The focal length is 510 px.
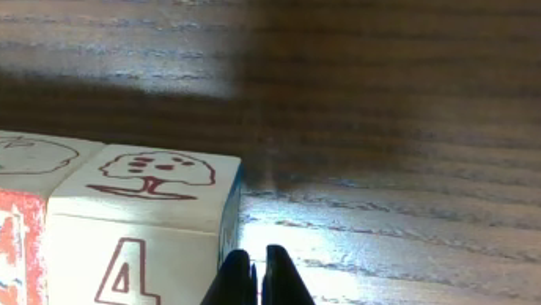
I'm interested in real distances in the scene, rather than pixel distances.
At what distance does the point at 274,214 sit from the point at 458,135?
43mm

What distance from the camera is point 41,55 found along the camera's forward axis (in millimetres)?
109

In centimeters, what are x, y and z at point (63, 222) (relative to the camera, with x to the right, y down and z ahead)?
(-3.6, 1.2, 8.8)

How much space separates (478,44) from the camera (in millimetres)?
102

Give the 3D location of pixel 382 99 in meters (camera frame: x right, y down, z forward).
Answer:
(0.023, -0.011, 0.107)

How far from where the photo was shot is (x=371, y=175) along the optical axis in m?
0.11

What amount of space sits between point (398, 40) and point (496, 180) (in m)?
0.04

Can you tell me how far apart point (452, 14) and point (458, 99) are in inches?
0.69

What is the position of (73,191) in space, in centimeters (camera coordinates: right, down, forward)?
(-3.5, 0.7, 9.0)

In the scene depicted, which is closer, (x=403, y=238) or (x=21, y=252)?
(x=21, y=252)

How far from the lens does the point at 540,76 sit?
104 mm

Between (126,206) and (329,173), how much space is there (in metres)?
0.04

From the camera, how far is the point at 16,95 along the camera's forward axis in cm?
11.2

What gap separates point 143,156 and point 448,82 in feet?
0.21

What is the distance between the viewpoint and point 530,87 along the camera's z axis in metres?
0.10

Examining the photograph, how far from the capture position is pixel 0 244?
8.9 centimetres

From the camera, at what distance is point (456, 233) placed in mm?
115

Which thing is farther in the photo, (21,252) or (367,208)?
(367,208)

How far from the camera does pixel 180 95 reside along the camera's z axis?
0.11 m

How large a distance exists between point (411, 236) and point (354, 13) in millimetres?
51

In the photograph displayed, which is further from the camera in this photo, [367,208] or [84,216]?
[367,208]
